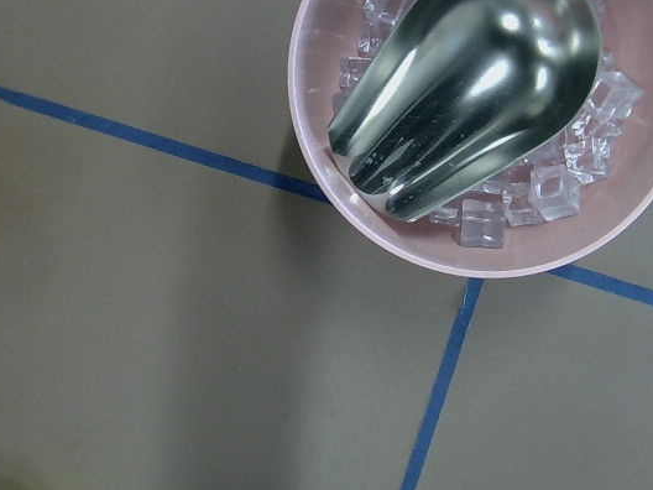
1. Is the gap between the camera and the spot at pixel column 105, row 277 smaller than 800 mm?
yep
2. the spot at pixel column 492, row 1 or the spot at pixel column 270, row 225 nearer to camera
the spot at pixel column 492, row 1
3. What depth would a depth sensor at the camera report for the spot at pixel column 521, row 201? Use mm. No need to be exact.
331 mm
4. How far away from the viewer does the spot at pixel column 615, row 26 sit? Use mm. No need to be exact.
314 mm
